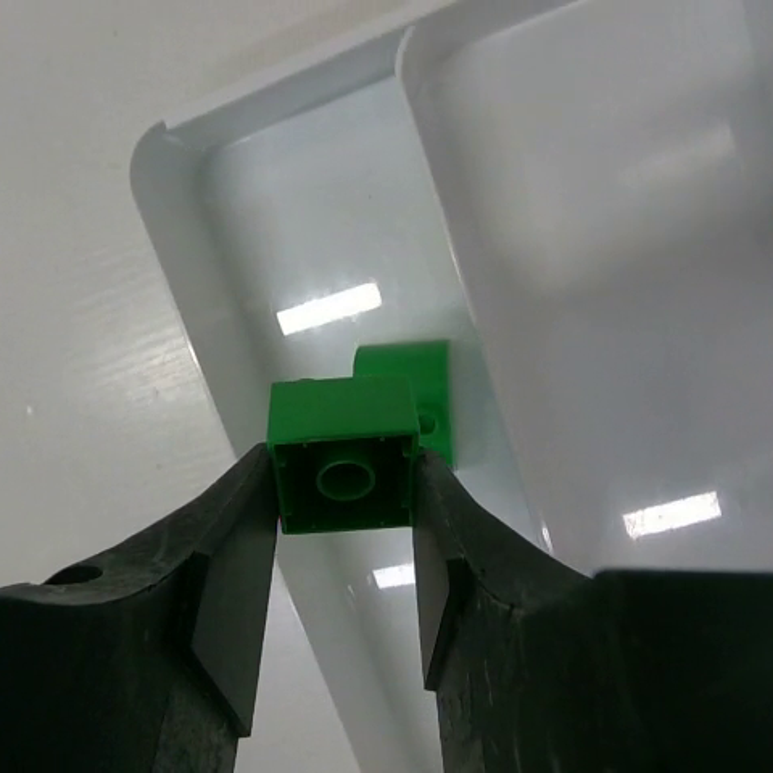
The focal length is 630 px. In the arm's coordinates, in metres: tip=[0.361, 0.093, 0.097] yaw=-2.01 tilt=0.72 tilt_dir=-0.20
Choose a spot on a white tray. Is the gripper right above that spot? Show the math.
White tray: at (604, 181)
Spot straight below the gripper: (345, 463)
Gap right in the picture ≈ 0.065 m
Gap up in the picture ≈ 0.074 m
Picture right, in the arm's axes = (cos(yaw), sin(yaw)) = (cos(-2.01), sin(-2.01)) = (-0.425, -0.905)
Picture up, in the arm's axes = (-sin(yaw), cos(yaw)) = (0.905, -0.425)
Move = gap right × picture right + gap up × picture up = 0.065 × (-0.425, -0.905) + 0.074 × (0.905, -0.425) = (0.039, -0.090) m
Target = tip + move = (0.361, 0.093) + (0.039, -0.090) = (0.400, 0.003) m
Length of the move = √(0.039² + (-0.090)²) = 0.098 m
Lined up (within 0.02 m)? 0.098 ≥ 0.02, so no
